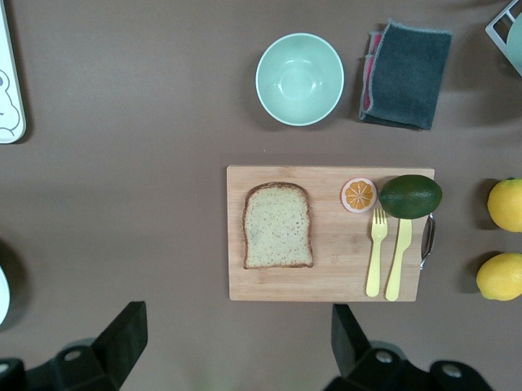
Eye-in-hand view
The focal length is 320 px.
After a quarter turn to the left, which edge would the green fruit seen at (410, 197) be closer to, the top or bottom?
=> Top.
To grab the green fruit seen at (410, 197), should the gripper move toward the left or right side of the image?
=> Right.
If only the left half of the picture were blacked out, would the wooden cutting board seen at (341, 239) be mostly blacked out too?
=> No.
